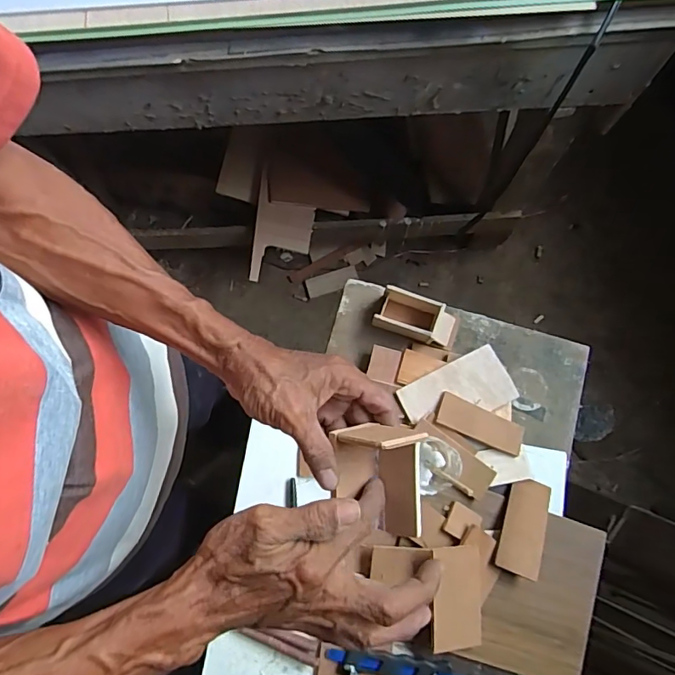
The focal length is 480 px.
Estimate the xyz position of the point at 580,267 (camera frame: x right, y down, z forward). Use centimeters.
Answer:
(64.4, -18.6, 128.4)

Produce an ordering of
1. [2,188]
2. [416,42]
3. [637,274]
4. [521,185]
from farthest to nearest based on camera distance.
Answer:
1. [637,274]
2. [521,185]
3. [416,42]
4. [2,188]

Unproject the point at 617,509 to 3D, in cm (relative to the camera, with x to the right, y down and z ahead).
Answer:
(49.1, 30.2, 84.8)

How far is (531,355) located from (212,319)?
470 mm

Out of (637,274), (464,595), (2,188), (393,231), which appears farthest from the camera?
(637,274)

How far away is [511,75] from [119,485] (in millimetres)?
701

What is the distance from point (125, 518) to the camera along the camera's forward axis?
40.6 cm

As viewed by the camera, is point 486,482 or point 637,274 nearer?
point 486,482

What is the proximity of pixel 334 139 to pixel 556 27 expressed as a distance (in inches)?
24.95

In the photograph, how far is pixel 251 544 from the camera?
0.975 ft

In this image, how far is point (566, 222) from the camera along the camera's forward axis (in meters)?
1.291

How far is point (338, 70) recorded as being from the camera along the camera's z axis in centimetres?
64.8

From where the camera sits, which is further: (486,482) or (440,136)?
(440,136)

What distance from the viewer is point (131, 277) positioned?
331 mm

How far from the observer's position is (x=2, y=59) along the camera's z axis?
251mm

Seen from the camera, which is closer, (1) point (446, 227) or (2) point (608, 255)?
(1) point (446, 227)

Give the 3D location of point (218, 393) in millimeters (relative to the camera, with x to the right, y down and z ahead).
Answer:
(-175, 82, 712)

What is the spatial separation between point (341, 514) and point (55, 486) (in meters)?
0.170

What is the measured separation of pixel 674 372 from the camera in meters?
1.198

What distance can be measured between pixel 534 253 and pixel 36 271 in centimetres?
122.4

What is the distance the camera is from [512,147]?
878 millimetres

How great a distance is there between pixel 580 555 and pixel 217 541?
471 mm

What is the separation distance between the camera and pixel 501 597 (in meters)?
0.566
